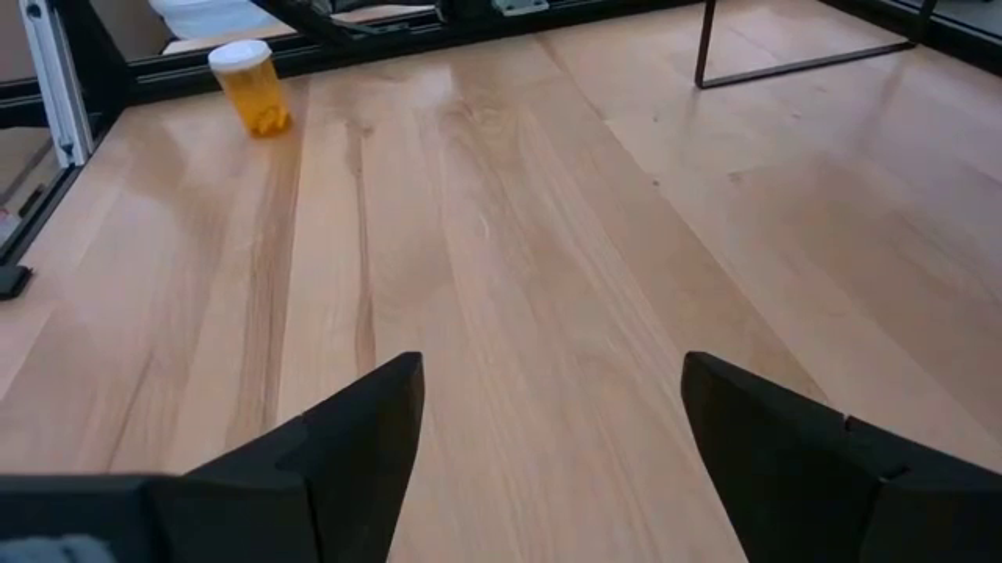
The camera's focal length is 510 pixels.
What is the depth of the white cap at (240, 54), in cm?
37.8
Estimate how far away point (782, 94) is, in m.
0.397
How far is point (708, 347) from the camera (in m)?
0.235
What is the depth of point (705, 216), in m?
0.301
